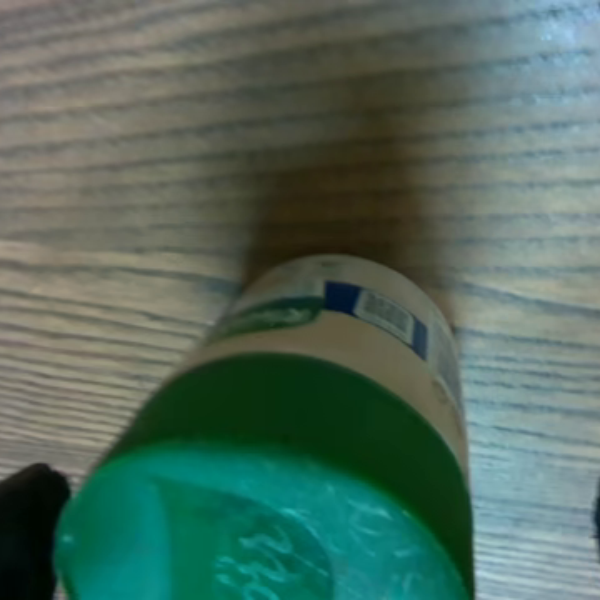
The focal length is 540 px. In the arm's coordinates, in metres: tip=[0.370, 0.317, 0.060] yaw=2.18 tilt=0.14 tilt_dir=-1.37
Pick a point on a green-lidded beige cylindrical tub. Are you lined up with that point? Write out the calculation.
Green-lidded beige cylindrical tub: pixel (314, 415)
Spot straight below the gripper: (373, 337)
Gap right in the image ≈ -0.003 m
Gap up in the image ≈ 0.023 m (measured parallel to the ground, though from here the point appears below the landing spot)
Image right, in the arm's axes = (cos(yaw), sin(yaw)) = (cos(2.18), sin(2.18)) = (-0.572, 0.820)
Image up, in the arm's axes = (-sin(yaw), cos(yaw)) = (-0.820, -0.572)
Move = gap right × image right + gap up × image up = -0.003 × (-0.572, 0.820) + 0.023 × (-0.820, -0.572) = (-0.017, -0.016) m
Target = tip + move = (0.370, 0.317) + (-0.017, -0.016) = (0.353, 0.301) m
Distance to move = √((-0.017)² + (-0.016)²) = 0.023 m
Lined up (within 0.02 m)? 0.023 ≥ 0.02, so no
